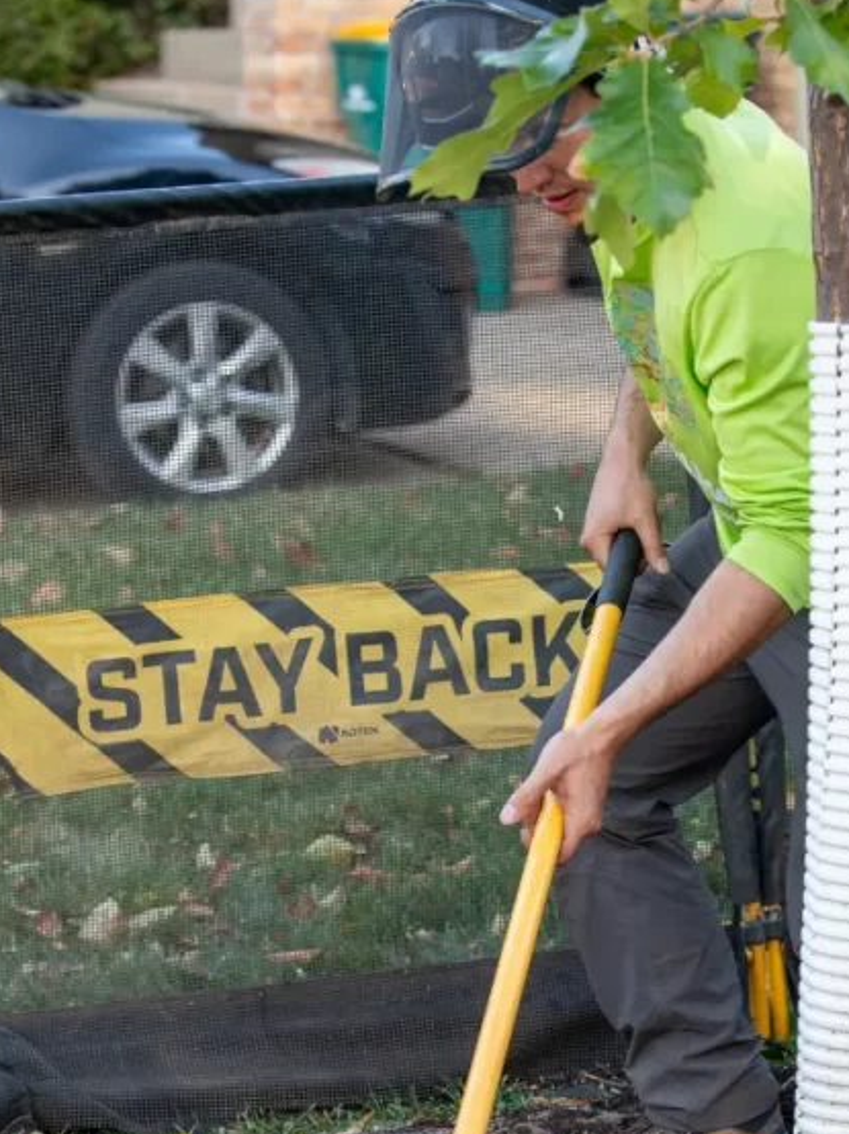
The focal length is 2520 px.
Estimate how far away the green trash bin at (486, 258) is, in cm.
507.0
